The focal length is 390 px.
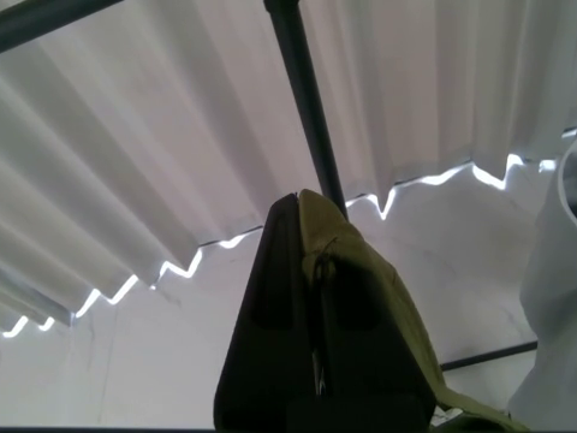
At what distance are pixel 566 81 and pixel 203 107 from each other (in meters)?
1.045

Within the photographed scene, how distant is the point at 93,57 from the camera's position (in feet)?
3.100

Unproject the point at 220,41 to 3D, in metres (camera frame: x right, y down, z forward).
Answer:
(-0.179, -0.459, 1.012)

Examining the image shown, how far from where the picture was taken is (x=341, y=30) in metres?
1.030

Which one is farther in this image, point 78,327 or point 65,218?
point 78,327

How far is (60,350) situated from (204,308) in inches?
24.60

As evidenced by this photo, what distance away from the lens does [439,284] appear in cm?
124.7

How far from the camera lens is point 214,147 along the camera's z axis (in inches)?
45.97

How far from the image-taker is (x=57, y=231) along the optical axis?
1.279 m

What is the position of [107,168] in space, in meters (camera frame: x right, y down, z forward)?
(-0.565, -0.148, 1.182)

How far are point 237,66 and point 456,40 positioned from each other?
60.8 centimetres

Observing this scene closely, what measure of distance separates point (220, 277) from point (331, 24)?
3.148 feet

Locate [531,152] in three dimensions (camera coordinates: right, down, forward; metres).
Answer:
(0.838, -0.222, 1.387)

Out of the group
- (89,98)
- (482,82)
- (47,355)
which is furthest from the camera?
(47,355)

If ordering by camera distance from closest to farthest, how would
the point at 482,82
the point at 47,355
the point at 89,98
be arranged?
the point at 89,98
the point at 482,82
the point at 47,355

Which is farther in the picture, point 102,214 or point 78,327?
point 78,327

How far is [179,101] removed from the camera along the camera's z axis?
3.467ft

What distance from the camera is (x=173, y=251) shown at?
149.7 cm

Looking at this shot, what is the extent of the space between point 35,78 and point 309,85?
0.986 metres

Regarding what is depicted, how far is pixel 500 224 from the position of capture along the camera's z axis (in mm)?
1320

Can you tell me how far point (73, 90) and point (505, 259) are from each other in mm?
1351

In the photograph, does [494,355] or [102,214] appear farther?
[102,214]

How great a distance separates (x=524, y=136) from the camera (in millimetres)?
1354
